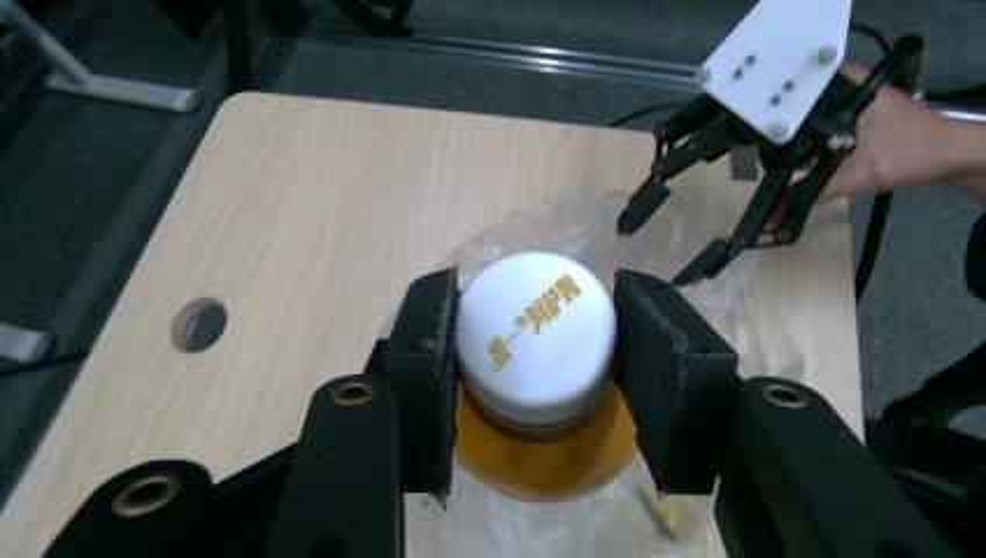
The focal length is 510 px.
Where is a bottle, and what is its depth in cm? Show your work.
Pixel: (545, 445)
Opposite edges: (546, 252), (546, 501)
Apparent span = 501 - 252 = 249 px
Real span: about 5.4 cm
Distance from the camera = focal length * real span / apparent span = 510 * 5.4 / 249 = 11.1 cm
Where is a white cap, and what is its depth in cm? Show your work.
Pixel: (536, 338)
Opposite edges: (536, 252), (536, 424)
Apparent span = 424 - 252 = 172 px
Real span: about 3.3 cm
Distance from the camera = focal length * real span / apparent span = 510 * 3.3 / 172 = 9.8 cm
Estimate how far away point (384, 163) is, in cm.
47.5
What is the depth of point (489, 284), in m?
0.10
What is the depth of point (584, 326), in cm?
9.3
